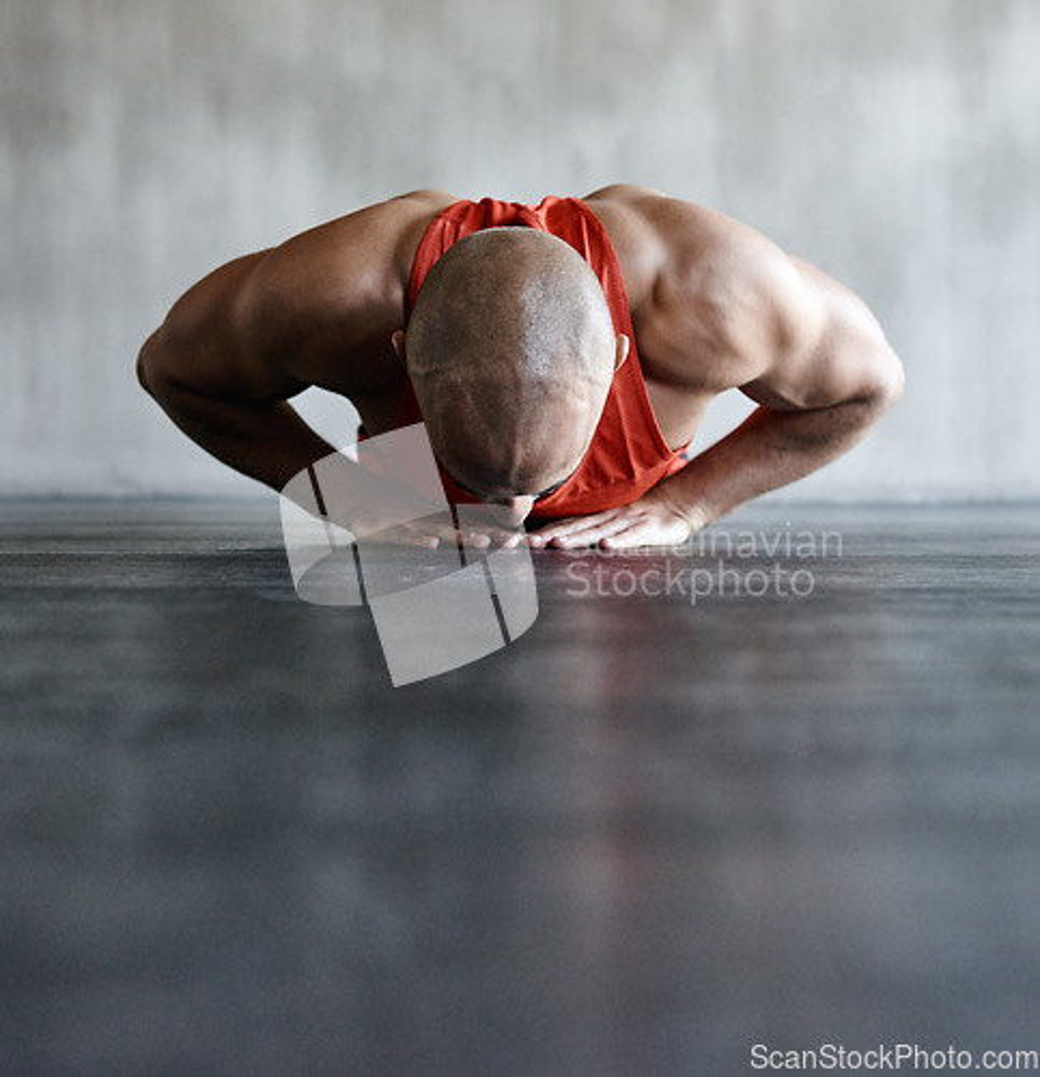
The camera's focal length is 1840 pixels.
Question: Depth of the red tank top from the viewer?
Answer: 1.82 meters

